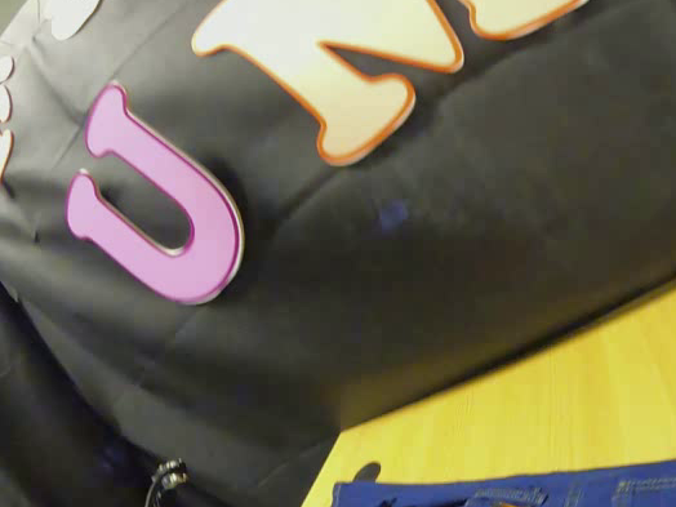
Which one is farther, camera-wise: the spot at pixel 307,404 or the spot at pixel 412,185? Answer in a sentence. The spot at pixel 307,404 is the more distant one.
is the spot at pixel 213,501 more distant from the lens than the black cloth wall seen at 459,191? Yes.
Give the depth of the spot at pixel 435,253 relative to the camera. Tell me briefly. 43.3 centimetres, roughly.
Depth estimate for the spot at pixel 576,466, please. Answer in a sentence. I'd estimate 26.2 centimetres.
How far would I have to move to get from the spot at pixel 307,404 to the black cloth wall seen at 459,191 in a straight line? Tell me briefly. Approximately 41.8 centimetres.
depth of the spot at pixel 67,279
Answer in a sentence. That's 63.9 centimetres.
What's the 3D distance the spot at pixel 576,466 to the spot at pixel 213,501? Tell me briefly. Close to 85.6 centimetres.
